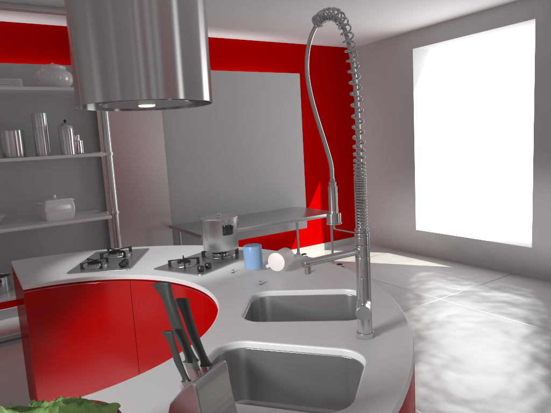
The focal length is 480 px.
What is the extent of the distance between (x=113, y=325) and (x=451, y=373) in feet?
6.50

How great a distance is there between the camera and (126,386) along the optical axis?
3.76 feet

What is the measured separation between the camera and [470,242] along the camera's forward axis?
16.8ft

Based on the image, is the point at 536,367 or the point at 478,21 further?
the point at 478,21

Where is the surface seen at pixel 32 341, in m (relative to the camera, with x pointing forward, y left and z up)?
(2.13, 1.08, -0.60)

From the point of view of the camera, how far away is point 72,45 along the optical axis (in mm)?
2100

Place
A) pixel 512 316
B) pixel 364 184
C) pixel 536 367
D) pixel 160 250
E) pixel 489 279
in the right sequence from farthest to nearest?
pixel 489 279 → pixel 512 316 → pixel 536 367 → pixel 160 250 → pixel 364 184

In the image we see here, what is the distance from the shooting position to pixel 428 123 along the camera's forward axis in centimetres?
569

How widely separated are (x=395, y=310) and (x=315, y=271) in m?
0.56

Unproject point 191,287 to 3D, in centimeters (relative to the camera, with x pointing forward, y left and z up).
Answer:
(202, 36, -34)

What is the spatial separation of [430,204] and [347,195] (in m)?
1.10

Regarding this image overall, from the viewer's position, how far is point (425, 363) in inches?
119

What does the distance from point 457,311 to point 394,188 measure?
7.63 feet

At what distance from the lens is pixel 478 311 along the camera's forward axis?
3838mm

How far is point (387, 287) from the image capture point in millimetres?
4566

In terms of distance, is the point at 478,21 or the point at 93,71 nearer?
the point at 93,71

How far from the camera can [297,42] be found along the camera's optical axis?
569cm

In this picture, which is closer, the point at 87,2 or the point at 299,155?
the point at 87,2

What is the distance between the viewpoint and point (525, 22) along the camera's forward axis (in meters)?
4.40

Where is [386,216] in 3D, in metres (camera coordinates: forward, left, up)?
(6.11, -1.42, -0.13)

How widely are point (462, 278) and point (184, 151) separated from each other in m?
3.03

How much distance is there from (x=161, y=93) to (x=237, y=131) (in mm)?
3060

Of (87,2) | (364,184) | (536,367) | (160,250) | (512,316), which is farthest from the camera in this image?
(512,316)
